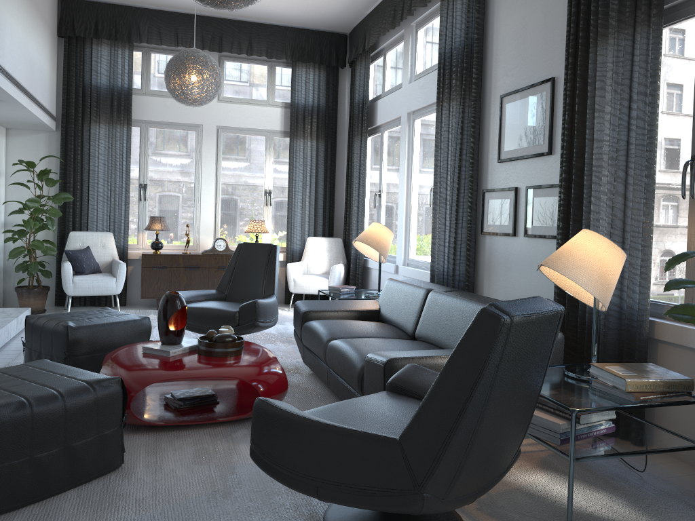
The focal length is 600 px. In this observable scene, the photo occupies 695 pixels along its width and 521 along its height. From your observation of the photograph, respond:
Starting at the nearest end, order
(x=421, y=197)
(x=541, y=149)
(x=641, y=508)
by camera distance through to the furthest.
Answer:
(x=641, y=508) < (x=541, y=149) < (x=421, y=197)

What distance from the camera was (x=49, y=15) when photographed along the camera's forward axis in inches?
235

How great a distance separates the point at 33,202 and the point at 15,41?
1634 mm

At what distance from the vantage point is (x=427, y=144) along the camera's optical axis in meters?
5.48

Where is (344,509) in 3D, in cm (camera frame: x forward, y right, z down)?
(205, -1, 93)

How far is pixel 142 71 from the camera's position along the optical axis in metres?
6.74

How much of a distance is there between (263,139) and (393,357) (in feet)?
16.5

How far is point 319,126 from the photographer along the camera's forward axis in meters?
7.24

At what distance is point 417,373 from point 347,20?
5.37 m

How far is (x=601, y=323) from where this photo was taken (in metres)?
2.99

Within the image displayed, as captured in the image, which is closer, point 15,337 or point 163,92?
point 15,337

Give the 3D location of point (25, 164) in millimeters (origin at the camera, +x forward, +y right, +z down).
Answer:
(6428, -3442, -769)

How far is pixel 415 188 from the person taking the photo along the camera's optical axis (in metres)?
5.72

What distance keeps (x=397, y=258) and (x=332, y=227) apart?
1615 mm

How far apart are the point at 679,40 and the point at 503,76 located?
144cm

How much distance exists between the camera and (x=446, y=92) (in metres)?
4.73

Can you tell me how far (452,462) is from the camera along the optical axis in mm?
1622

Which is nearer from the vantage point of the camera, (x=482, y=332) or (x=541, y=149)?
(x=482, y=332)

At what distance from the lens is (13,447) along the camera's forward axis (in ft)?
6.65

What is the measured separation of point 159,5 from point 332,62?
203cm

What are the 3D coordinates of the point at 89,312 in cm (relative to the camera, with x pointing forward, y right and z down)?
(392, -168, 50)

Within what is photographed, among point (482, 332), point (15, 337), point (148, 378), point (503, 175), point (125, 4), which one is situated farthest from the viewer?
point (125, 4)

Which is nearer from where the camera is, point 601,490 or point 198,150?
point 601,490
